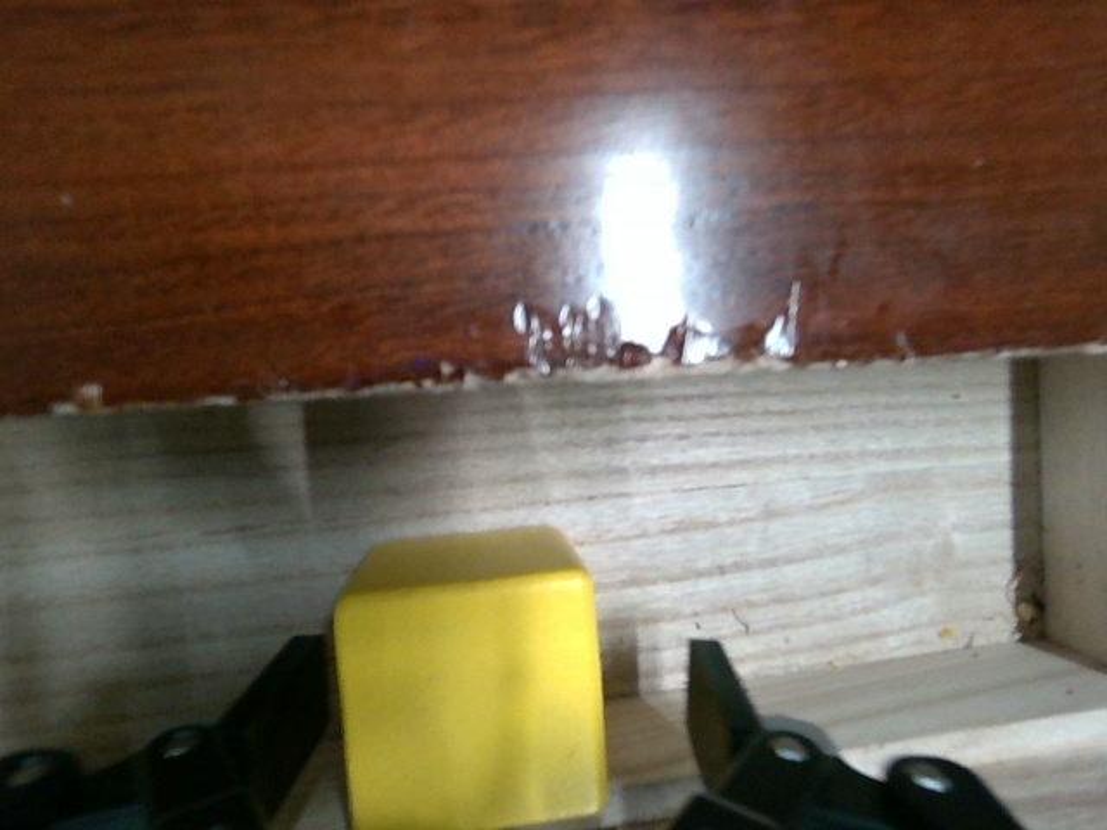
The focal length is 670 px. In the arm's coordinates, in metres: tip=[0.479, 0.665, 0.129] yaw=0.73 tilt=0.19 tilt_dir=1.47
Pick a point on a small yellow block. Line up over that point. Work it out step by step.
Small yellow block: pixel (469, 676)
Spot straight below the gripper: (513, 661)
Offset right in the picture ≈ -0.011 m
Offset up in the picture ≈ 0.012 m, ignoring height (the point only appears below the landing spot because of the viewpoint)
Picture right, in the arm's axes = (cos(yaw), sin(yaw)) = (cos(0.73), sin(0.73)) = (0.745, 0.667)
Picture up, in the arm's axes = (-sin(yaw), cos(yaw)) = (-0.667, 0.745)
Move = offset right × picture right + offset up × picture up = -0.011 × (0.745, 0.667) + 0.012 × (-0.667, 0.745) = (-0.016, 0.002) m
Target = tip + move = (0.479, 0.665) + (-0.016, 0.002) = (0.463, 0.667) m
Length of the move = √((-0.016)² + 0.002²) = 0.016 m
Lined up to begin with (within 0.02 m)? 0.016 < 0.02, so yes
